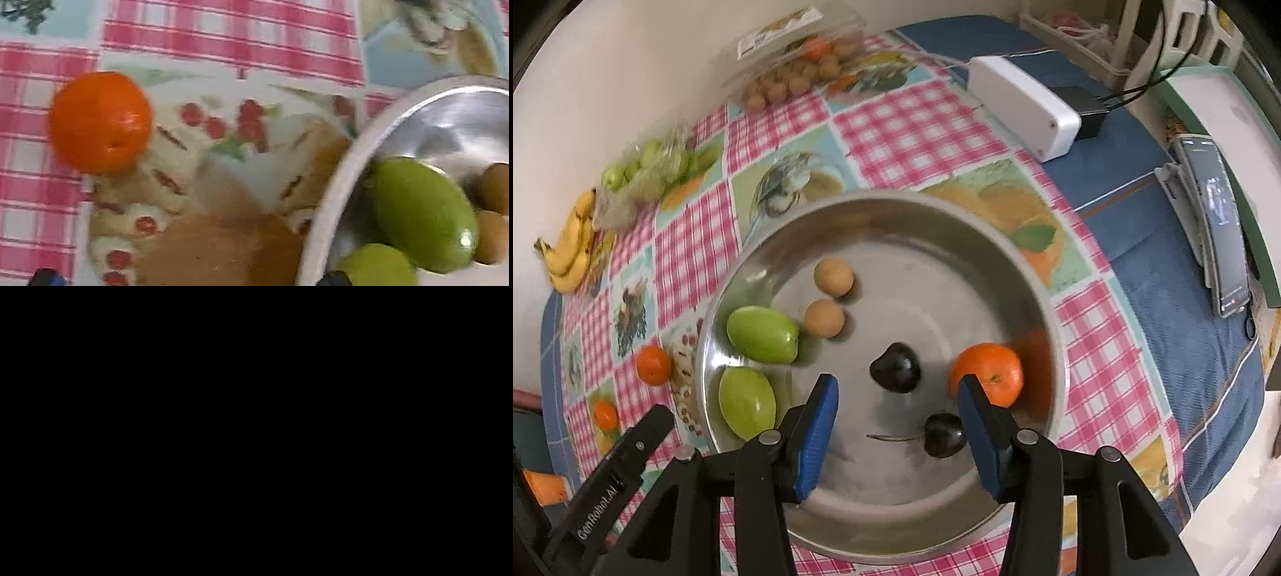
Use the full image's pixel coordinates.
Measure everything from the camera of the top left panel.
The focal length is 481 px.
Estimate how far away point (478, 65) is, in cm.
23.6
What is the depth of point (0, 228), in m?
0.165
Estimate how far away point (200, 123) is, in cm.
19.2
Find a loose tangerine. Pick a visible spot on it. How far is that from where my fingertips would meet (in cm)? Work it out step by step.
Where the fingertips would meet: pixel (184, 274), depth ≈ 13.1 cm
Loose tangerine: pixel (101, 122), depth ≈ 15.3 cm
Forward = object depth - fingertip depth = 15.3 - 13.1 = 2.2 cm
Right of the fingertips ≈ -2.7 cm
Down from the fingertips ≈ -4.3 cm
Total distance = sqrt(forward^2 + right^2 + down^2) = sqrt(2.2^2 + (-2.7)^2 + (-4.3)^2) = 5.5 cm
